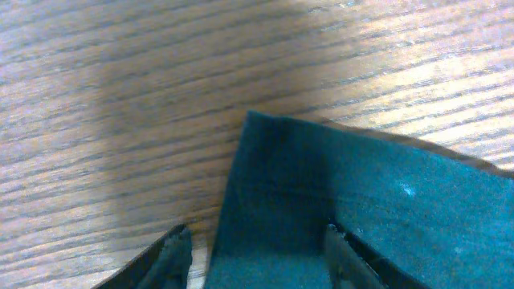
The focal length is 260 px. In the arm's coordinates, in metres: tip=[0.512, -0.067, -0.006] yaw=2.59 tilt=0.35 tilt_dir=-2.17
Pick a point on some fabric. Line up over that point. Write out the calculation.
Fabric: at (426, 208)
Where the gripper would land: (256, 235)
Gap right in the image: about 0.062 m
Gap up in the image: about 0.011 m
Image right, in the arm's axes = (cos(yaw), sin(yaw)) = (cos(2.59), sin(2.59)) = (-0.852, 0.524)
Image up, in the arm's axes = (-sin(yaw), cos(yaw)) = (-0.524, -0.852)
Move = gap right * image right + gap up * image up = 0.062 * (-0.852, 0.524) + 0.011 * (-0.524, -0.852) = (-0.059, 0.023) m
New position = tip + move = (0.512, -0.067) + (-0.059, 0.023) = (0.453, -0.044) m
Length of the move = sqrt((-0.059)^2 + 0.023^2) = 0.063 m
Lined up before moving (within 0.02 m)? 0.063 >= 0.02, so no
